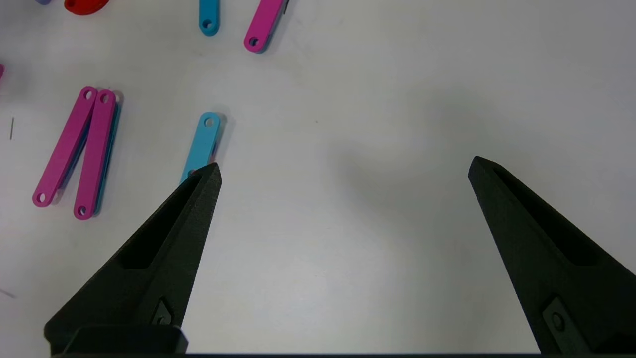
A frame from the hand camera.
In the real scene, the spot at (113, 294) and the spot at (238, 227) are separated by 23 centimeters, point to point.
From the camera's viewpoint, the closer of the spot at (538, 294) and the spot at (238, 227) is the spot at (538, 294).
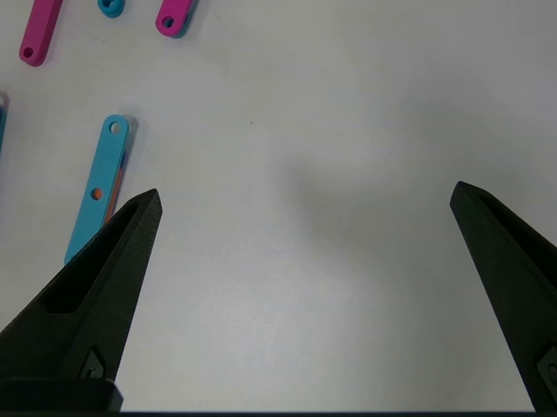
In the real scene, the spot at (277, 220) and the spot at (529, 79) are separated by 19 centimeters, point to point.
